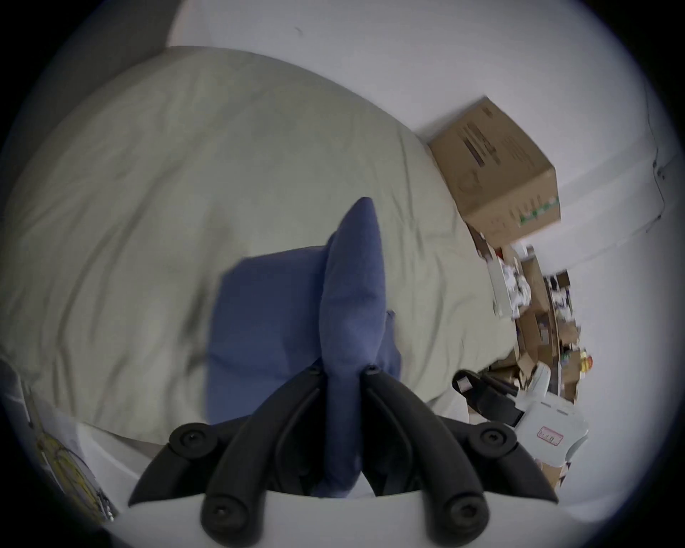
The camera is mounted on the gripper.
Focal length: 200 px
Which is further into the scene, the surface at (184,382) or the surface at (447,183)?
the surface at (447,183)

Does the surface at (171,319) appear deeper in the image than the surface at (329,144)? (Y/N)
N

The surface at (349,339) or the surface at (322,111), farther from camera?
the surface at (322,111)

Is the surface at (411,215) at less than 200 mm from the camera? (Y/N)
N

